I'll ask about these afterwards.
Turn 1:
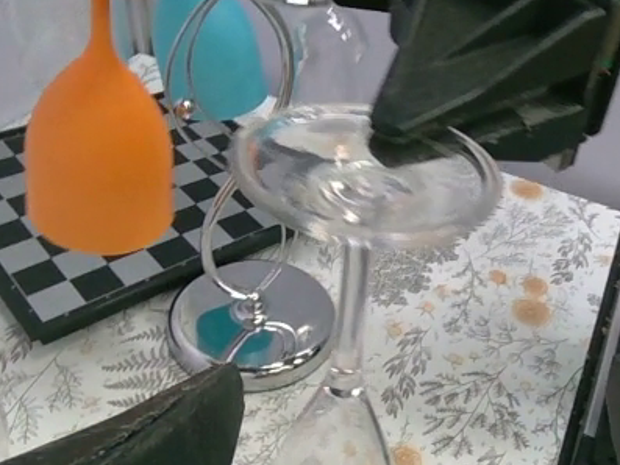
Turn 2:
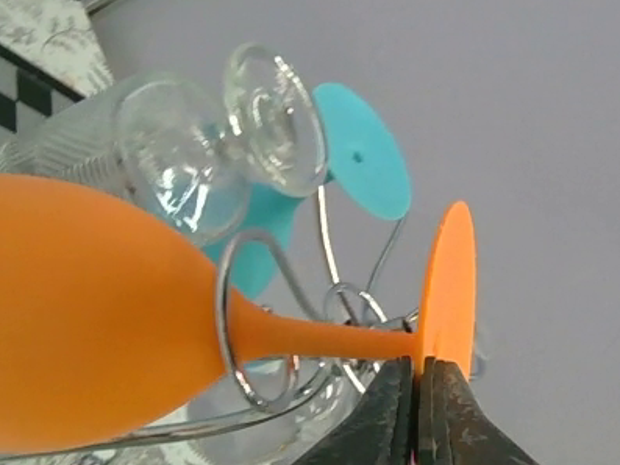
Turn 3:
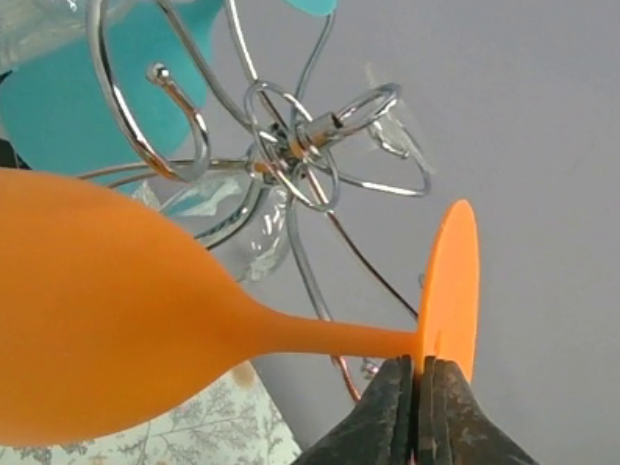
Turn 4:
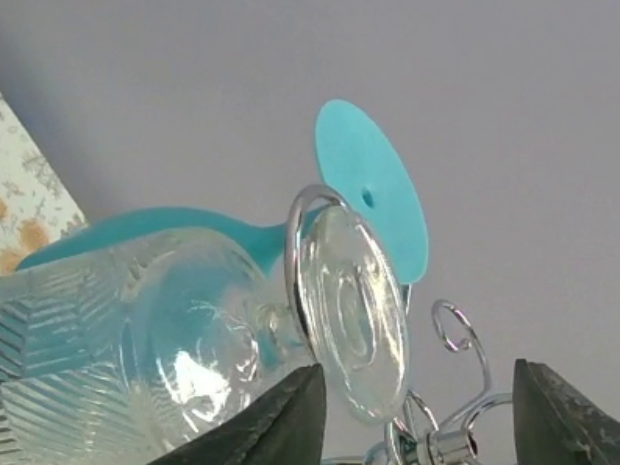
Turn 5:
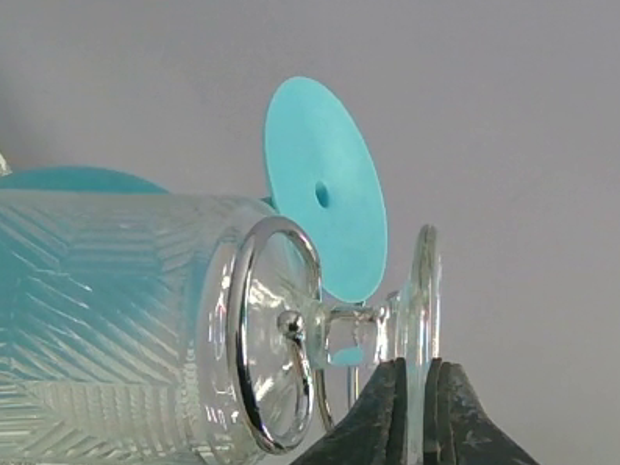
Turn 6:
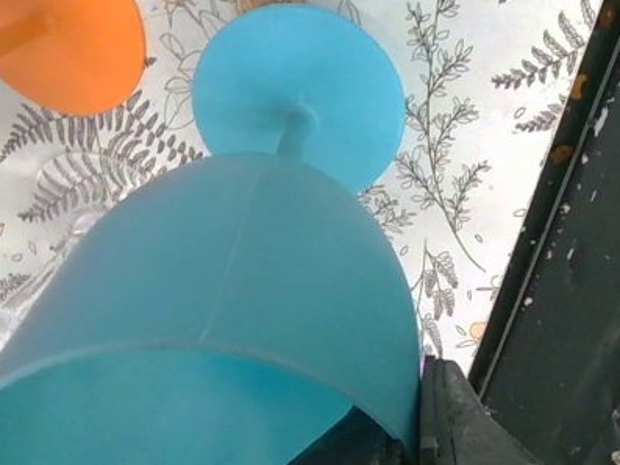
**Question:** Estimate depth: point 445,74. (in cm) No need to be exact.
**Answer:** It's 25 cm away.

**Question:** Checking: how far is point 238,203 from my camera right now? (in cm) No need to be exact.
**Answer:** I'd estimate 12 cm.

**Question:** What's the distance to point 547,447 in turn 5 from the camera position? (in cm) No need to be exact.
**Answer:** 74 cm or so.

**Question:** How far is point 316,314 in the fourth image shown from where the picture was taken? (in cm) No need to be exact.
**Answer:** That's 16 cm.

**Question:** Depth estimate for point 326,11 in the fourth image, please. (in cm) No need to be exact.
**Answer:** Maybe 57 cm.

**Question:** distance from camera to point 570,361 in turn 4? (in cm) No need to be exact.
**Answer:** It's about 67 cm away.

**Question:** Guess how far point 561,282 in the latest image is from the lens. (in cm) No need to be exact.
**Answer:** Its depth is about 28 cm.

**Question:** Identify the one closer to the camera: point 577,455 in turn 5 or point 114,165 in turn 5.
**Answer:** It looks like point 114,165 in turn 5 is nearer.

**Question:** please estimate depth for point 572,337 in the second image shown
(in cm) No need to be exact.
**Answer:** The depth is 63 cm.

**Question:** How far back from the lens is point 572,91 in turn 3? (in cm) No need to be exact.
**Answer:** Around 60 cm.

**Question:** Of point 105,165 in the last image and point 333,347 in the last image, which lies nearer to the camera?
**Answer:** Closer: point 333,347 in the last image

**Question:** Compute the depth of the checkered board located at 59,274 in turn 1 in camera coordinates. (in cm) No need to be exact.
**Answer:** It's roughly 63 cm from the lens.

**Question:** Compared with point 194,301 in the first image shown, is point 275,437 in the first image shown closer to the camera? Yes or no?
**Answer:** Yes.

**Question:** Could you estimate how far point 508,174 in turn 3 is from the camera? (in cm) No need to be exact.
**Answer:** Approximately 64 cm.

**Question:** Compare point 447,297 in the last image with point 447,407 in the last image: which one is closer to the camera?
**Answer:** That's point 447,407 in the last image.

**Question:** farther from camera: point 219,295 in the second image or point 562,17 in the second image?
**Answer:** Point 562,17 in the second image.

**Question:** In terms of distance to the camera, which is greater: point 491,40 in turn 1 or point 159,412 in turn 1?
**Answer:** That would be point 491,40 in turn 1.

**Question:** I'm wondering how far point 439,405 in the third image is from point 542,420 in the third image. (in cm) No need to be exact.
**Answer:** Straight line: 65 cm.

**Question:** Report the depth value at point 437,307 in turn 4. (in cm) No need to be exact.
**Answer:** The depth is 66 cm.

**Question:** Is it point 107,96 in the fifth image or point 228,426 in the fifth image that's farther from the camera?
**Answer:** Point 107,96 in the fifth image, I'd say.

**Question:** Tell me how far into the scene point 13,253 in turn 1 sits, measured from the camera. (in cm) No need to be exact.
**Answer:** Close to 65 cm.

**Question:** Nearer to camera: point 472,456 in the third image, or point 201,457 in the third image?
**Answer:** Point 472,456 in the third image is nearer the lens.

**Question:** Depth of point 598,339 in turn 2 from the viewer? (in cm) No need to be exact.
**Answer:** 62 cm.

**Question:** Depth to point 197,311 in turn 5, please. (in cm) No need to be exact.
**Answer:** About 14 cm from the camera.

